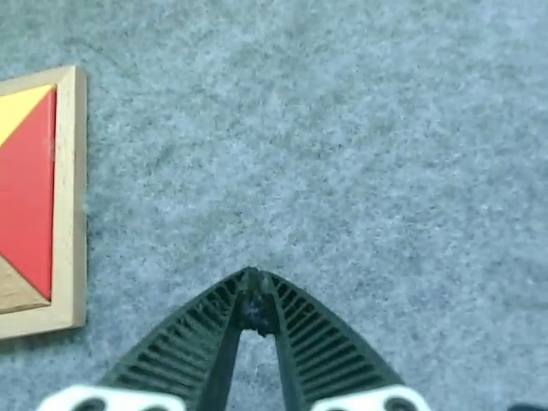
### how far between the spot at (x=137, y=196) and the spot at (x=84, y=49)
Use centimetres.
Approximately 8.8 cm.

### What's the straight distance from the spot at (x=22, y=288) over to the spot at (x=62, y=173)? Use centimetres.
Approximately 4.9 cm.

### Length of the straight line joining the spot at (x=283, y=265) and the spot at (x=215, y=304)? Use centimetres.
Approximately 4.7 cm.

### Of the spot at (x=22, y=288) and the spot at (x=84, y=49), which one is farther from the camera?
The spot at (x=84, y=49).

### Give me the range from the camera to the spot at (x=215, y=304). Use centimetres.
Approximately 10.5 cm.

### How far does the spot at (x=283, y=265) lie from the point of view of this shot? Use centimetres.
Approximately 14.8 cm.

### Depth to the spot at (x=62, y=173), please. Use centimetres.
Approximately 16.5 cm.

### I'm checking: the spot at (x=296, y=50) further than 40 cm from the camera? Yes or no?
No.

